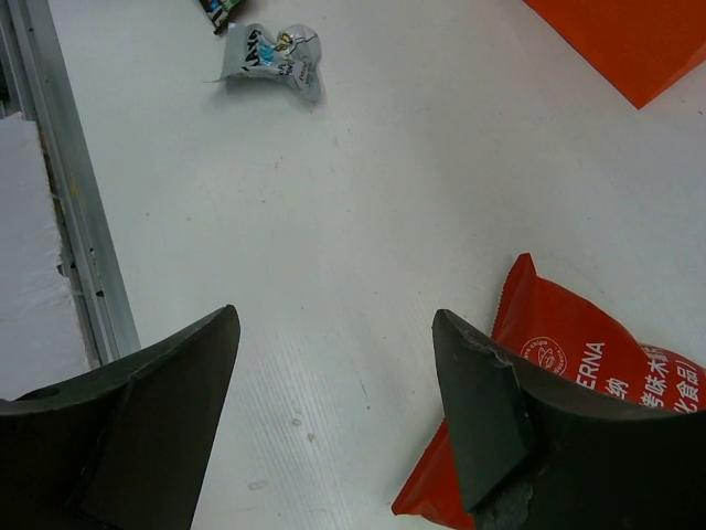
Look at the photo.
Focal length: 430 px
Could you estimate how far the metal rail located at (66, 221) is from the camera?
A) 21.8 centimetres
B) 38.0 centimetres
B)
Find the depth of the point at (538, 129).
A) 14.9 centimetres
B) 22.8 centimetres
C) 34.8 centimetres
C)
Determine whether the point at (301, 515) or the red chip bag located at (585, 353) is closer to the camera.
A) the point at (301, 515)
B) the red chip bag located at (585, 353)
B)
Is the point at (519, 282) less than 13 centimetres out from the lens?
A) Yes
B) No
B)
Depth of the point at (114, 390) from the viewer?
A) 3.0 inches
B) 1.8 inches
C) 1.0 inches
A)
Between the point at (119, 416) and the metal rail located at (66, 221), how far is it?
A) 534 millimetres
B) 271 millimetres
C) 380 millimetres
C)
